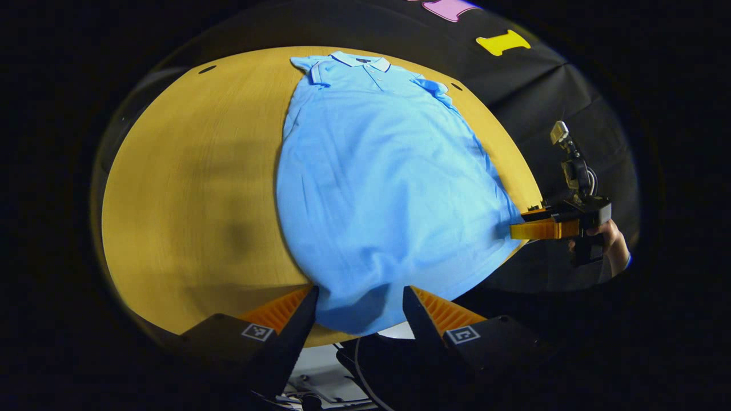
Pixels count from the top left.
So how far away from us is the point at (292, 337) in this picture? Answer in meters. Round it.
0.06
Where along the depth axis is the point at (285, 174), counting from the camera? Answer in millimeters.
160
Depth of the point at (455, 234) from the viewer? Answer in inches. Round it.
8
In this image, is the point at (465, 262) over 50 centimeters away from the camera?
no
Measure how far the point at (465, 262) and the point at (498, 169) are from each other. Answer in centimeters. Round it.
30
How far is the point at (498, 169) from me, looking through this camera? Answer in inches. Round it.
13
